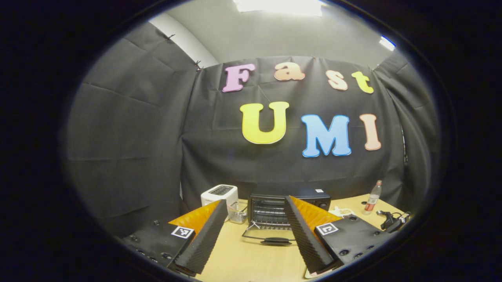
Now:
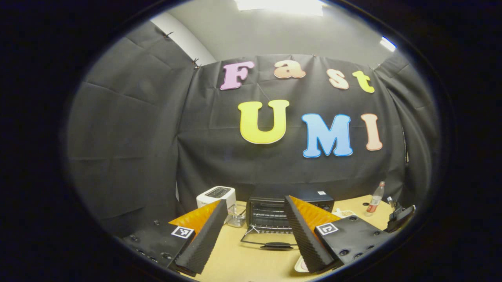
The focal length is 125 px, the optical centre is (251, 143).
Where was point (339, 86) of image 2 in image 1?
[338, 87]
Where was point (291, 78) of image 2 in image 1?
[291, 80]
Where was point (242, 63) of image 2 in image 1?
[244, 66]
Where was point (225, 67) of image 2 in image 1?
[227, 70]
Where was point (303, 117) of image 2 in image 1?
[303, 118]
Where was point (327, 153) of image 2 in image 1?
[326, 153]
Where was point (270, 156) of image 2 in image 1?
[271, 156]
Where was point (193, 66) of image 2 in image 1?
[196, 69]
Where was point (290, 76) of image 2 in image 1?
[290, 79]
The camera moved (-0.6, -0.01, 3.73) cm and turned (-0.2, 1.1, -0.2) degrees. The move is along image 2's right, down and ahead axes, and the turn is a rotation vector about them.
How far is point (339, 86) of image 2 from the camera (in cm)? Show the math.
In image 1: (338, 87)
Lens distortion: too large to triangulate
Depth ~ 74.1 cm
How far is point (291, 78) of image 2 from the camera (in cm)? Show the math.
In image 1: (291, 80)
Lens distortion: too large to triangulate
Depth ~ 84.8 cm
